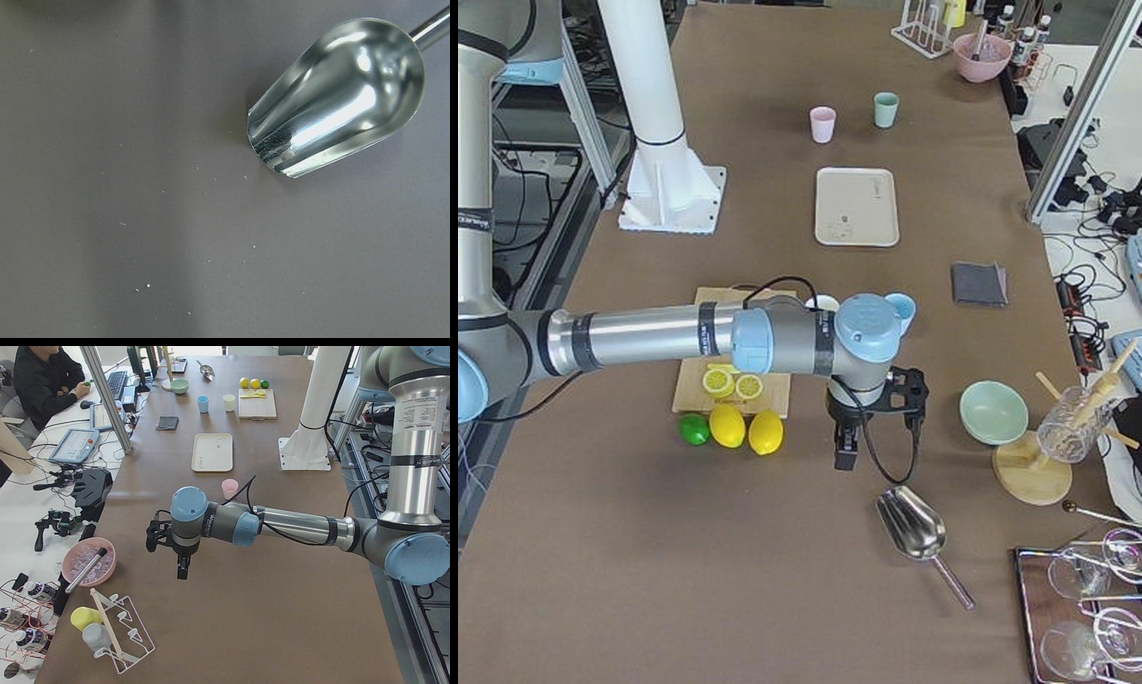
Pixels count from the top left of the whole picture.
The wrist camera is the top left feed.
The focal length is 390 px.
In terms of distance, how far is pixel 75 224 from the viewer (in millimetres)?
349

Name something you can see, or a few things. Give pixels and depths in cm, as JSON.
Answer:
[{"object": "metal scoop", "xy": [338, 94], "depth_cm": 31.5}]

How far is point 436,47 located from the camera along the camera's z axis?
13.54 inches

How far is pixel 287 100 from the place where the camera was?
1.054 feet

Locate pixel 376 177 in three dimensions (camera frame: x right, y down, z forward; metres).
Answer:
(0.137, 0.008, 0.346)

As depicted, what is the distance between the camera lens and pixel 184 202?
1.141ft

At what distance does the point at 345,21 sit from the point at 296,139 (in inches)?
4.62

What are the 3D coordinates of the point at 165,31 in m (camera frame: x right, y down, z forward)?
(-0.052, -0.123, 0.346)

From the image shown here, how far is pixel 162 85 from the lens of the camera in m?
0.35

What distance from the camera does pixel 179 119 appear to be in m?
0.35

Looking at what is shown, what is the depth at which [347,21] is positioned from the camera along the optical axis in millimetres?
345

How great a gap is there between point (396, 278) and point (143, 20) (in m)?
0.33

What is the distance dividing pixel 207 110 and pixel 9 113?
17.8 centimetres

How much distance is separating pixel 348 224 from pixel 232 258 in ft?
0.35

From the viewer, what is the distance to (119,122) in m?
0.35
